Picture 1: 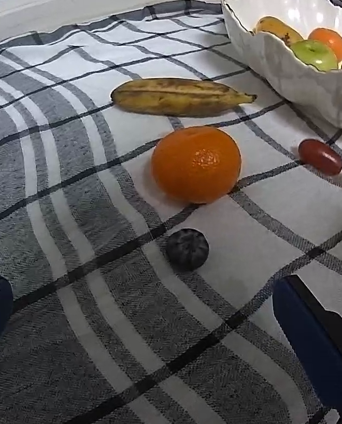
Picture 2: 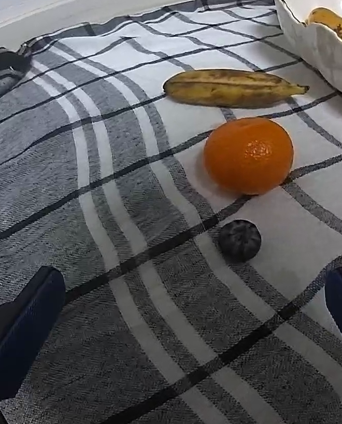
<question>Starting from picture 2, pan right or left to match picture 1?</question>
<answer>right</answer>
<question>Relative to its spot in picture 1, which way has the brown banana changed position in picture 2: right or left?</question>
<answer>right</answer>
